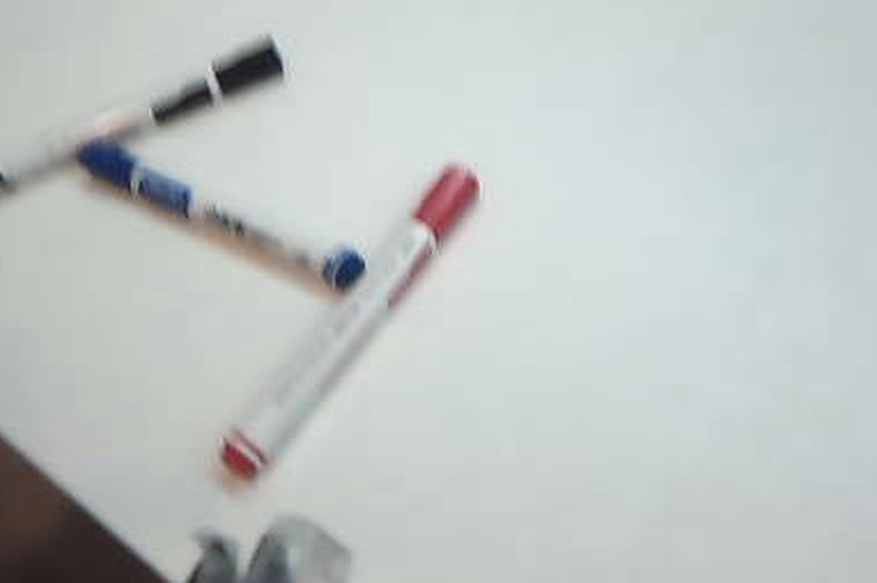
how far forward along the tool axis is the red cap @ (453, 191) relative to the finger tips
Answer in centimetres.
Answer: 27.8 centimetres in the pointing direction.
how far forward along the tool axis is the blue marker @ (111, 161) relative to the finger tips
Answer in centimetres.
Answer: 31.9 centimetres in the pointing direction.
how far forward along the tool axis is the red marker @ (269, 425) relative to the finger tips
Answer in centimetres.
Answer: 20.1 centimetres in the pointing direction.
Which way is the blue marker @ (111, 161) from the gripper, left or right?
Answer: Going by the photo, left.
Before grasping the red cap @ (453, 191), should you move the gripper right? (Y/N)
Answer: Y
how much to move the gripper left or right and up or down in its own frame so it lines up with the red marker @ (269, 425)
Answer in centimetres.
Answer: In gripper coordinates, pointing the fingers straight at the red marker @ (269, 425) calls for a shift of 2.2 centimetres to the left and 19.9 centimetres down.
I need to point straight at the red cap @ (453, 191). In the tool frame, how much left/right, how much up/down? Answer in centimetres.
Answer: To center the red cap @ (453, 191) on the tool axis, the gripper moves 4.5 centimetres to the right and 15.0 centimetres down.
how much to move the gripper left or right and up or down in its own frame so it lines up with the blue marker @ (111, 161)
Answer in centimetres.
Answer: Go 10.0 centimetres to the left and 16.4 centimetres down.
